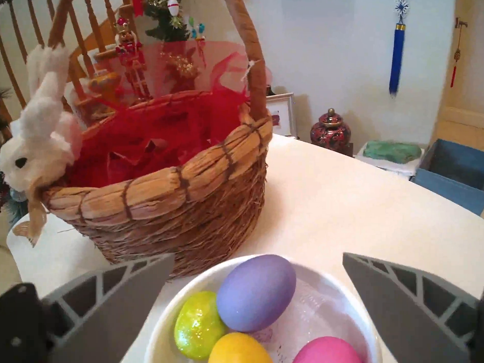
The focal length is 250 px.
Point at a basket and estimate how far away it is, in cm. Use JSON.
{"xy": [196, 210], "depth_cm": 19.2}
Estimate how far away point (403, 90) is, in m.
1.18
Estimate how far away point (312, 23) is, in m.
1.21
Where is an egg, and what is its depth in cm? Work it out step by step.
Position in the image: (257, 291)
Edges: (229, 327), (283, 258)
Span in the image = √((283 − 229)² + (327 − 258)²) = 88 px
True span ≈ 5.3 cm
Distance = focal length × true span / span in the image = 250 × 5.3 / 88 = 15.1 cm
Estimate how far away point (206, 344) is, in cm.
14.6
